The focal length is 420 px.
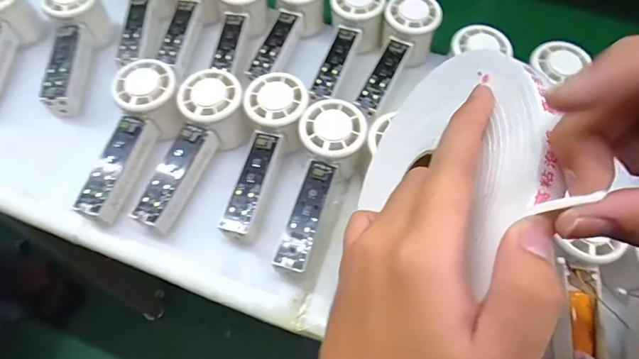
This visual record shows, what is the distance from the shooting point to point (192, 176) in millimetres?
368

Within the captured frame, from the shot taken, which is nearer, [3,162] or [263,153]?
[263,153]

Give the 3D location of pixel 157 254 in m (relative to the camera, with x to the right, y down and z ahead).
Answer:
(-0.140, 0.065, 0.362)

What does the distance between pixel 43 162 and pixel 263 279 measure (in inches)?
9.99

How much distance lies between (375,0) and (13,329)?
1052 millimetres

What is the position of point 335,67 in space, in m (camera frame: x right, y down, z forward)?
(0.016, -0.114, 0.428)

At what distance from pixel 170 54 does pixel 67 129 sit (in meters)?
0.132

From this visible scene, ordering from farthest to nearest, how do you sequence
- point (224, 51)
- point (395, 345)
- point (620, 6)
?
point (620, 6) → point (224, 51) → point (395, 345)

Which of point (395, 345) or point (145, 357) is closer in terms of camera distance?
point (395, 345)

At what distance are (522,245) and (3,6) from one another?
0.546 meters

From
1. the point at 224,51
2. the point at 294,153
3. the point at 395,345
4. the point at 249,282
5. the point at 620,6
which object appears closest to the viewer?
the point at 395,345

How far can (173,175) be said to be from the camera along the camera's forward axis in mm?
353

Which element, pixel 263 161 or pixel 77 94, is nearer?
pixel 263 161

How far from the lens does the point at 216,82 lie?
37.7 cm

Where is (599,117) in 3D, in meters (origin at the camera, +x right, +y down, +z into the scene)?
(0.086, -0.019, 0.129)

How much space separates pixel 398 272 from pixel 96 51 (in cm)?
46.1

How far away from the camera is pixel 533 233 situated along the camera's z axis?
140 mm

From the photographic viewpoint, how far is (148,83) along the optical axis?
38.2 centimetres

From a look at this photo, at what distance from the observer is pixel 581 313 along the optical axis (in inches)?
12.02

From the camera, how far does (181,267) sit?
35.7 centimetres

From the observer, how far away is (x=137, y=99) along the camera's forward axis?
0.374m

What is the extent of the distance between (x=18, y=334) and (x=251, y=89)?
37.32 inches

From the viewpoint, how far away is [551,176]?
0.485 feet
